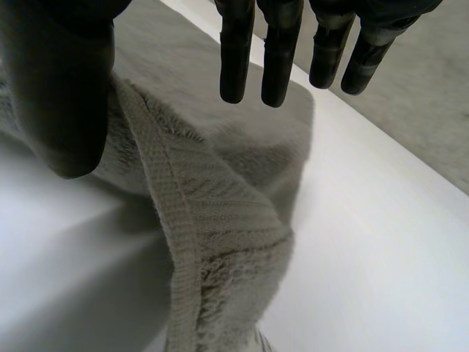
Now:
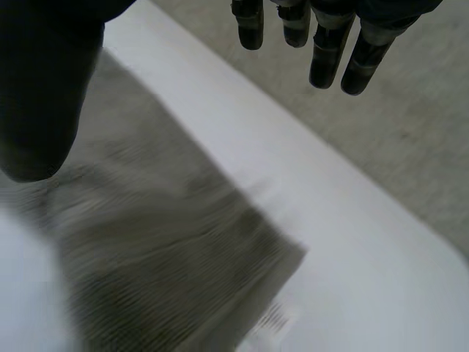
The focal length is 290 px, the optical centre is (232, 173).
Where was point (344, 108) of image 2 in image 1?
[397, 89]
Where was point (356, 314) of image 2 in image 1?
[451, 305]
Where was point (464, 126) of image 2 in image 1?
out of view
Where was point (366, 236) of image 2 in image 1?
[438, 223]
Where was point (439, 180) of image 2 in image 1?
out of view
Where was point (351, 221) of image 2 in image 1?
[420, 208]
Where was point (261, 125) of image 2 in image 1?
[316, 110]
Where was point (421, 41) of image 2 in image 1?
out of view
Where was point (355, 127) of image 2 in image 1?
[409, 110]
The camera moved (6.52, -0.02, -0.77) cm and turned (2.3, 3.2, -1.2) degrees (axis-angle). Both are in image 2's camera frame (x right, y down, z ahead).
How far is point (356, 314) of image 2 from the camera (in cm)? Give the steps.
Same point in image 1: (451, 305)
Lens distortion: small
Corrected for the turn = (451, 305) rotated by (-2.3, -3.2, 1.2) degrees = (428, 318)
Shift in x = 428 - 356 = 72 px
Pixels from centre = 428 - 232 = 196 px
Depth = (focal length · move right - pixels from centre · move ahead) / shift = (290 · 6.52 - 196 · (-0.77)) / 72 = (1890.8 - (-150.92)) / 72 = 2041.72 / 72 = 28.4 cm
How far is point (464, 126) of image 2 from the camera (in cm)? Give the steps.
Same point in image 1: out of view, so can't triangulate
Estimated depth ≈ 49.5 cm
